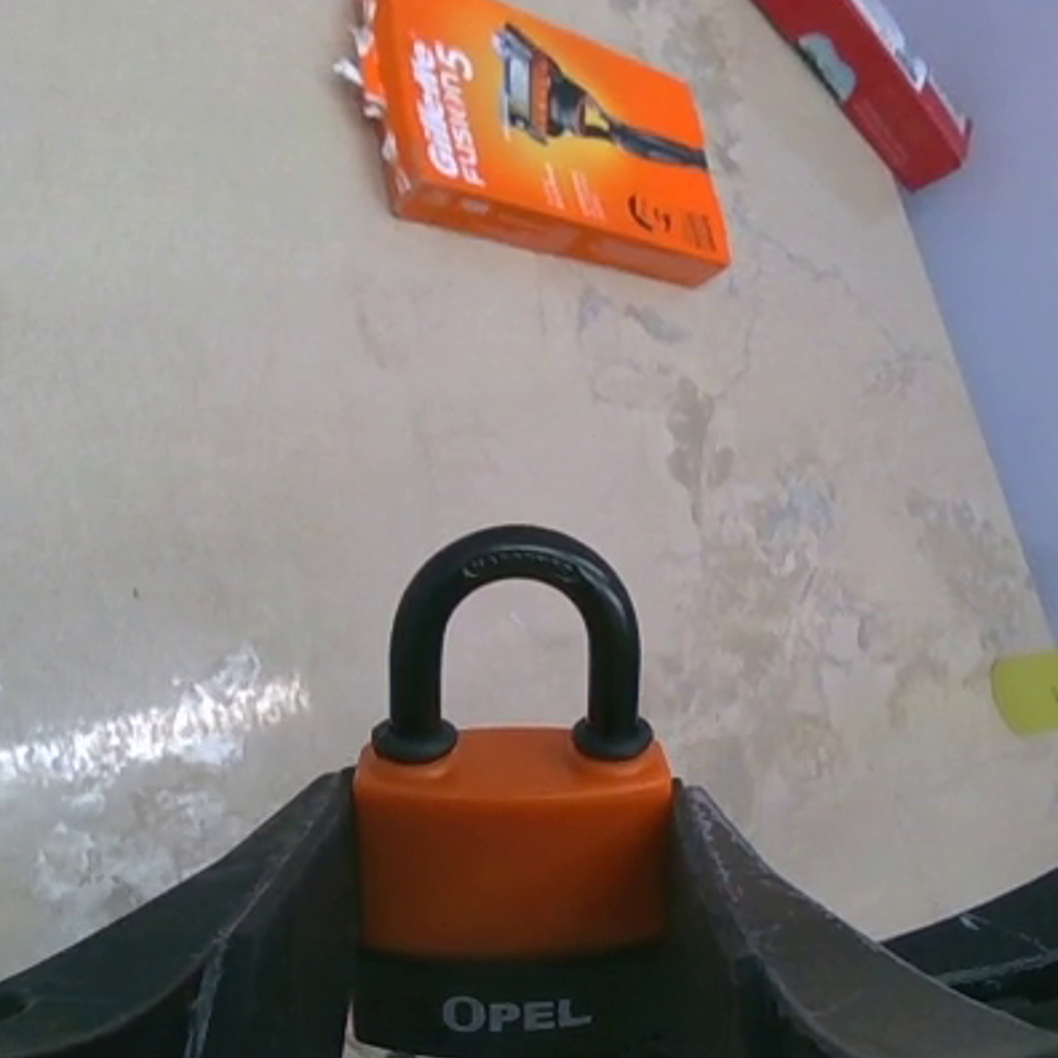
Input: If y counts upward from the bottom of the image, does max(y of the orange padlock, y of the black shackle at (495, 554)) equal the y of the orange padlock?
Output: no
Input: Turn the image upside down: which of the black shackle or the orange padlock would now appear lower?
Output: the black shackle
